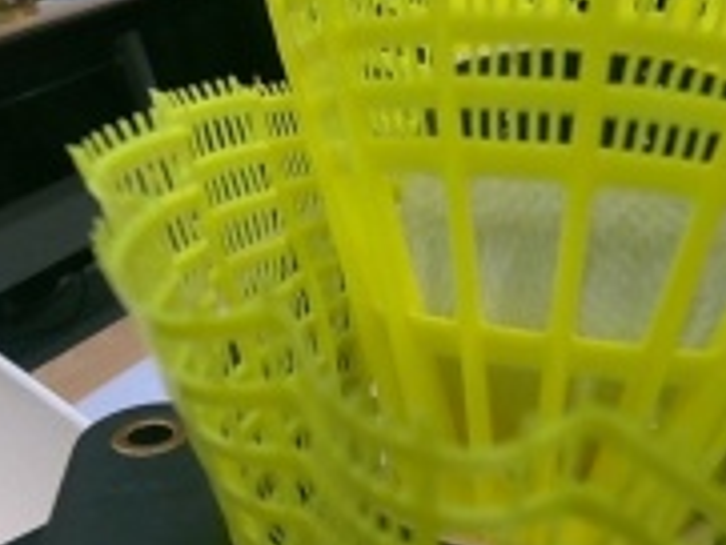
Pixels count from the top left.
- In this picture, how far from the camera is the spot at pixel (2,22)? Round it.
- ~139 centimeters
- Could you estimate how far the spot at pixel (54,130) is from the camera? Round it.
- ~192 centimeters
- Need depth of the spot at pixel (114,14) from the camera. Round it.
- ~135 centimeters
